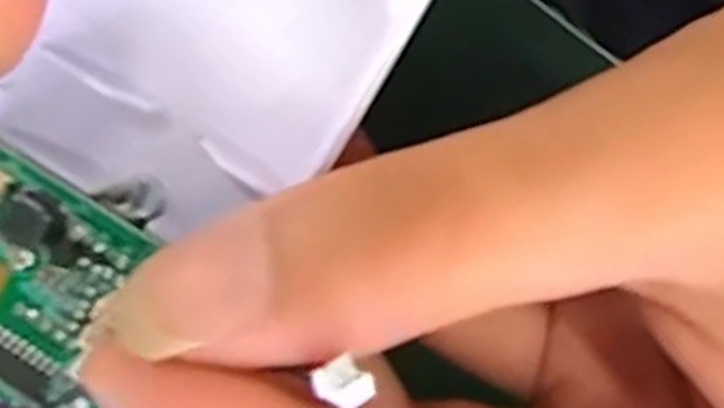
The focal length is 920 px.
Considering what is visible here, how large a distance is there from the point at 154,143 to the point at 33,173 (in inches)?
0.63

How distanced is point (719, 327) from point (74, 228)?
0.077 metres

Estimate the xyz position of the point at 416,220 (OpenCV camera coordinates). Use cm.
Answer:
(0.6, 0.2, 9.6)

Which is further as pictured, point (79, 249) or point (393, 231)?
point (79, 249)

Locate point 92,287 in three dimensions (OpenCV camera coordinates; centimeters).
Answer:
(-3.3, 1.0, 11.8)

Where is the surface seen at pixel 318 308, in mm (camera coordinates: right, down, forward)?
(-4, 11, 97)

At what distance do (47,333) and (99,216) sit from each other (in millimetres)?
16

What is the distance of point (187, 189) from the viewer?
0.125 meters

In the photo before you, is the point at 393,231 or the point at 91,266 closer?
the point at 393,231

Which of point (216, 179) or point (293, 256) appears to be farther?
point (216, 179)

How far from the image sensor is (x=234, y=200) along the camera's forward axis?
12.4 cm

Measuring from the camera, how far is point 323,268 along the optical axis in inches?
3.85

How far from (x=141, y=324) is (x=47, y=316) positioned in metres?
0.024

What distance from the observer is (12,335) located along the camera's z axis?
12.1 cm

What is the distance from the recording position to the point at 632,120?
3.77 inches

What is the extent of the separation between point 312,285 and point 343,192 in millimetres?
11

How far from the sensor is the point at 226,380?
10.0 cm

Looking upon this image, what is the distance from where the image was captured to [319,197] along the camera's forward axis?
0.103 meters

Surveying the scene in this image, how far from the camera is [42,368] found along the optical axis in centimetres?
12.0

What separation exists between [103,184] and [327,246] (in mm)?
42

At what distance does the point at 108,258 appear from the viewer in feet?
0.384
